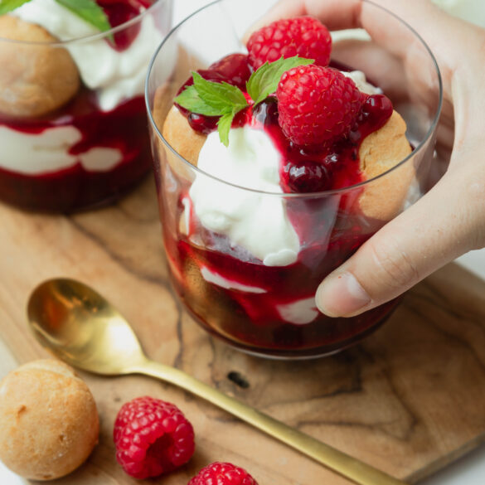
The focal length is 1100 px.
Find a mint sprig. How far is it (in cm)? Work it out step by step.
Location: (234, 94)
Endpoints: (184, 107), (311, 62)
Apparent size = sqrt((311 - 184)**2 + (107 - 62)**2) = 135 px
True size ~ 3.5 cm
Depth = focal length * true size / apparent size = 1100 * 3.5 / 135 = 28.5 cm
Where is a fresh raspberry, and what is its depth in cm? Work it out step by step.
Location: (317, 104)
Endpoints: (278, 106), (361, 102)
Apparent size = sqrt((361 - 278)**2 + (106 - 102)**2) = 83 px
True size ~ 2.1 cm
Depth = focal length * true size / apparent size = 1100 * 2.1 / 83 = 27.8 cm
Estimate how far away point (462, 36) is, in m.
0.32
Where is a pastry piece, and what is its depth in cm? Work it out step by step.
Location: (382, 161)
Endpoints: (380, 220), (393, 111)
Apparent size = sqrt((393 - 380)**2 + (220 - 111)**2) = 110 px
True size ~ 2.8 cm
Depth = focal length * true size / apparent size = 1100 * 2.8 / 110 = 28.0 cm
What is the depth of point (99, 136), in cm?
35.5
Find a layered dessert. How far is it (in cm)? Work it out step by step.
Location: (278, 189)
Endpoints: (258, 353), (300, 17)
Apparent size = sqrt((300 - 258)**2 + (353 - 17)**2) = 339 px
True size ~ 8.8 cm
Depth = focal length * true size / apparent size = 1100 * 8.8 / 339 = 28.6 cm
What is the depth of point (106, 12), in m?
0.35
